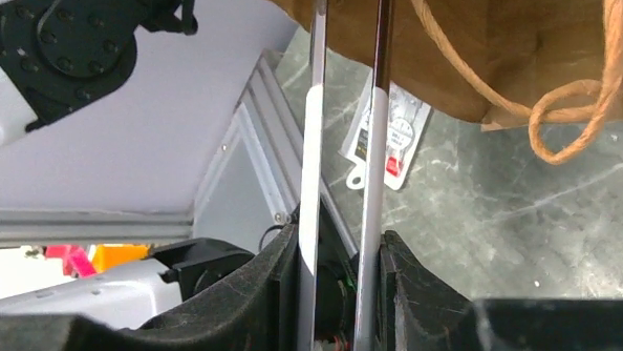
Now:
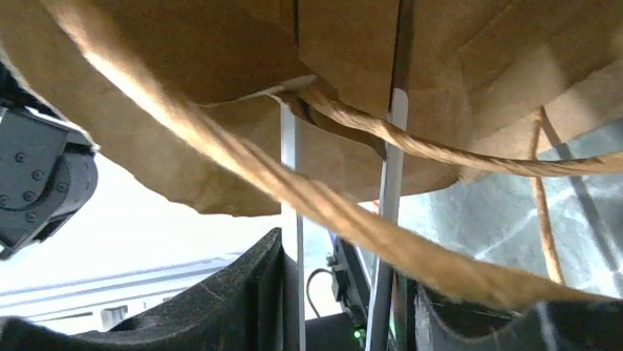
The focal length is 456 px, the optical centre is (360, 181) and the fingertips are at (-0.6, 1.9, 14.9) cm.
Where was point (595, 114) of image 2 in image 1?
out of view
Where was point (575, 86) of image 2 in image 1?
out of view
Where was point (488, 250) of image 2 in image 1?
[555, 196]
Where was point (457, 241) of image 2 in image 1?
[512, 191]
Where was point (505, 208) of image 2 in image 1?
[584, 163]
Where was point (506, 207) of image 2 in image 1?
[586, 162]
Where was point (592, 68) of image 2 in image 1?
out of view
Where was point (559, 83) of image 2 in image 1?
out of view
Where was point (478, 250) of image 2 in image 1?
[541, 197]
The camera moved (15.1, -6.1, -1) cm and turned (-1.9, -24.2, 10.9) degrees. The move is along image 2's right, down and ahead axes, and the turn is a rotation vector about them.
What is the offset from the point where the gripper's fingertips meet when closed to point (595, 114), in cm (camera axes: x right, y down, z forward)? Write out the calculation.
Same point in image 1: out of view, so can't triangulate
Depth ≈ 13.6 cm
Right of the camera = (x - centre x) * depth / focal length = (595 - 360) * 13.6 / 456 = 7.0 cm
Down from the camera = (y - centre y) * depth / focal length = (114 - 181) * 13.6 / 456 = -2.0 cm
Offset = (right, down, depth) - fingertips = (7.0, -2.0, 13.6) - (-0.6, 1.9, 14.9) = (7.6, -3.9, -1.3) cm
Between the fingers? no
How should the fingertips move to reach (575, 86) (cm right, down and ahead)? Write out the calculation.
Same point in image 1: out of view, so can't triangulate
Depth ≈ 14.1 cm
Right of the camera = (x - centre x) * depth / focal length = (575 - 360) * 14.1 / 456 = 6.6 cm
Down from the camera = (y - centre y) * depth / focal length = (86 - 181) * 14.1 / 456 = -2.9 cm
Offset = (right, down, depth) - fingertips = (6.6, -2.9, 14.1) - (-0.6, 1.9, 14.9) = (7.2, -4.8, -0.8) cm
Between the fingers? no
